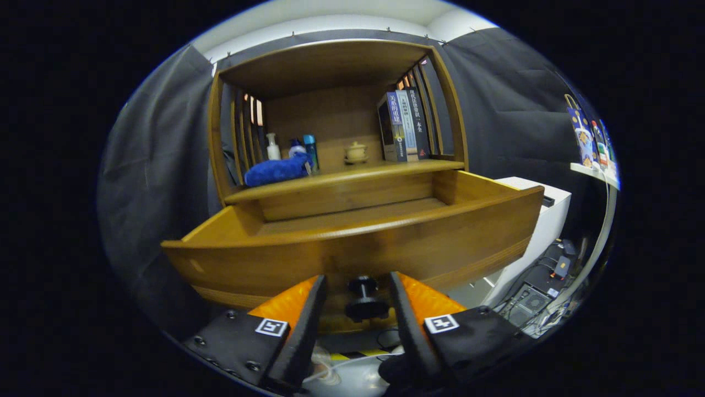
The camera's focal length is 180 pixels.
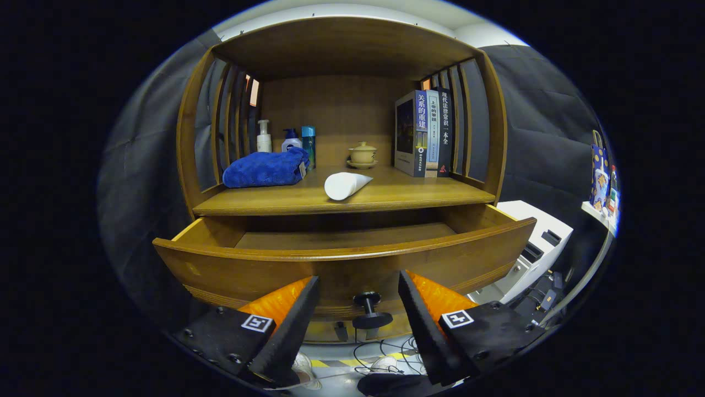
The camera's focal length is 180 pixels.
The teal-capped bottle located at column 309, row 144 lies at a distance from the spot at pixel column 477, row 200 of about 452 mm.
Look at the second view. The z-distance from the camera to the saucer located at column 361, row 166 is 498 mm.
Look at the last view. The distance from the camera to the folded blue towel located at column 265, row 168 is 313 mm.
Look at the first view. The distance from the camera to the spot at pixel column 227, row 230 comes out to 290 mm.
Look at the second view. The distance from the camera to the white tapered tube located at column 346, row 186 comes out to 233 mm.
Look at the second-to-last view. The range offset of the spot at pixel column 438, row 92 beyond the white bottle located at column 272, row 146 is 226 mm.
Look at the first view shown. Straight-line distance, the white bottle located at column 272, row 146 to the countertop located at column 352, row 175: 420 mm.
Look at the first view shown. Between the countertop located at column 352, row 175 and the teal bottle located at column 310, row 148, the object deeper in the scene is the teal bottle.
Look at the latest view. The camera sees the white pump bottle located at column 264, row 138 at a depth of 455 mm.
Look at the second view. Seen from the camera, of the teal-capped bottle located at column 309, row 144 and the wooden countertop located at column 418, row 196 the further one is the teal-capped bottle.
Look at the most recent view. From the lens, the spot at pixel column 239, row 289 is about 134 mm away.
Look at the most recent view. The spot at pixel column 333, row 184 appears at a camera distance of 232 mm.
